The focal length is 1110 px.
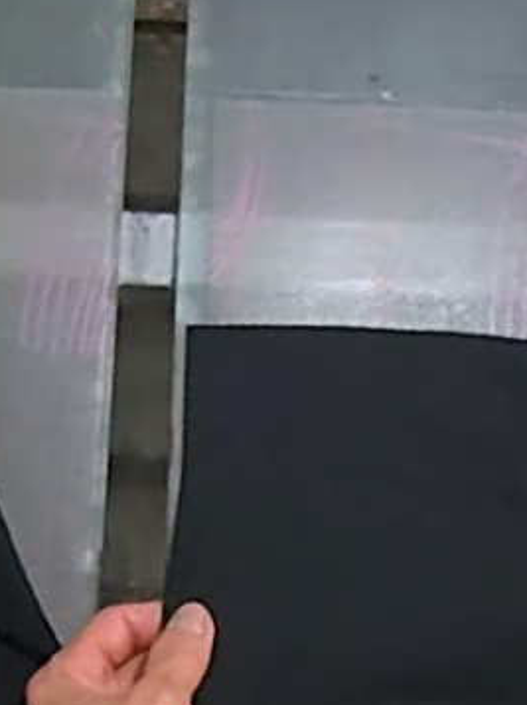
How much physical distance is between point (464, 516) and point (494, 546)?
1.7 cm

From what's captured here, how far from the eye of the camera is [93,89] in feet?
1.792

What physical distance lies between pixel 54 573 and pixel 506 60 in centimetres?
34.0

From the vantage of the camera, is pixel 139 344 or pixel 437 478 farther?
pixel 139 344

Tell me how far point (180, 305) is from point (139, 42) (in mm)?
142

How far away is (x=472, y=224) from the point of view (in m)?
0.551

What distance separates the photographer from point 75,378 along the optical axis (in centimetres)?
50.7

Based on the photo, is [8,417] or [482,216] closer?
[8,417]

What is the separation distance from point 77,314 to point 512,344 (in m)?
0.205

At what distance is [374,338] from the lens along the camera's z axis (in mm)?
527

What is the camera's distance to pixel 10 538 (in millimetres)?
480

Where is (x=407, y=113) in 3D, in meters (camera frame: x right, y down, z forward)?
(0.072, -0.119, 0.563)

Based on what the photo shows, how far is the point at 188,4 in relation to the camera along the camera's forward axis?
568mm

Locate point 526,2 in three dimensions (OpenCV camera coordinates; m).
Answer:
(0.136, -0.181, 0.589)

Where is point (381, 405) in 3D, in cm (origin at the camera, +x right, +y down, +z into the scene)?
(5.4, 2.4, 51.2)

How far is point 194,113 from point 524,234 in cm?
17.2

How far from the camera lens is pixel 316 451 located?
0.499m

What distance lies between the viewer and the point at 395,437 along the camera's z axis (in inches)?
19.93

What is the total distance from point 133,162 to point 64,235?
0.053 meters

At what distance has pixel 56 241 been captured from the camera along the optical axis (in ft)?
1.720
